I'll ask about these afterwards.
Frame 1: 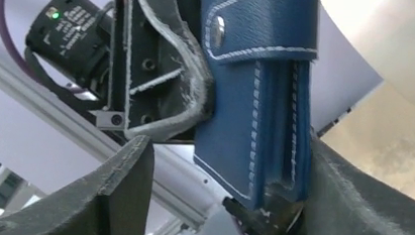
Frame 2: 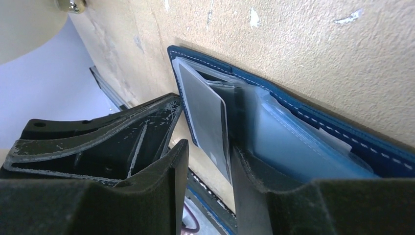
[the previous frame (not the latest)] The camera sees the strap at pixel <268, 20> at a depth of 0.118 m.
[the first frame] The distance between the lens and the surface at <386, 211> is 0.081 m.
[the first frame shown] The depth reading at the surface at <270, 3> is 0.117 m.
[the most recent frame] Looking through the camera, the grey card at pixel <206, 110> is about 0.140 m away.
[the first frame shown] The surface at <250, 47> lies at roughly 0.126 m from the camera.
